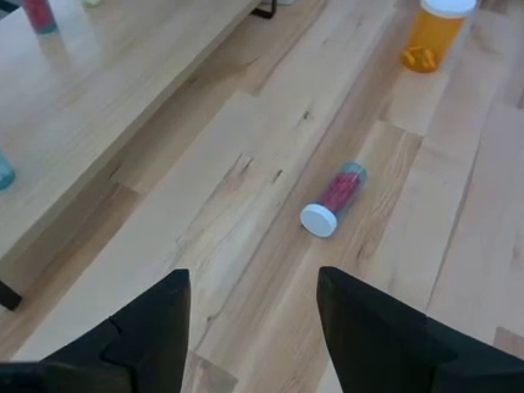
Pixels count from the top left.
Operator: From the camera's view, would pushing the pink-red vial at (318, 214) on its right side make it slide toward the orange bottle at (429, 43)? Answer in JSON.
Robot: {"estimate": "no"}
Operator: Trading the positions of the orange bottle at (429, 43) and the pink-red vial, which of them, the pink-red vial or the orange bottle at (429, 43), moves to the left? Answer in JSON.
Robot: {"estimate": "the orange bottle"}
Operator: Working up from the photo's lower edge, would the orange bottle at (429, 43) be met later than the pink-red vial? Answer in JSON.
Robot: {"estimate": "yes"}
